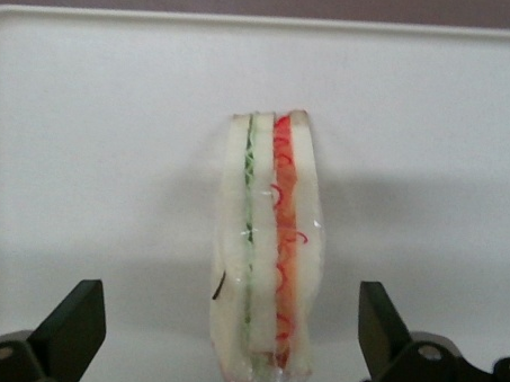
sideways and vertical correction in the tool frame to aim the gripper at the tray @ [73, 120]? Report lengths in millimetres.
108 to the left / 51 up

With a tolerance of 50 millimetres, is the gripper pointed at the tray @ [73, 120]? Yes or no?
No.

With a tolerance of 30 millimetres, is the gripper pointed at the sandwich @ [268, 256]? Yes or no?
Yes.

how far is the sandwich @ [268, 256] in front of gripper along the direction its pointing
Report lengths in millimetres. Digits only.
39

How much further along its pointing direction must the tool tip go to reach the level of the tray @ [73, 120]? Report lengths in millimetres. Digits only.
118

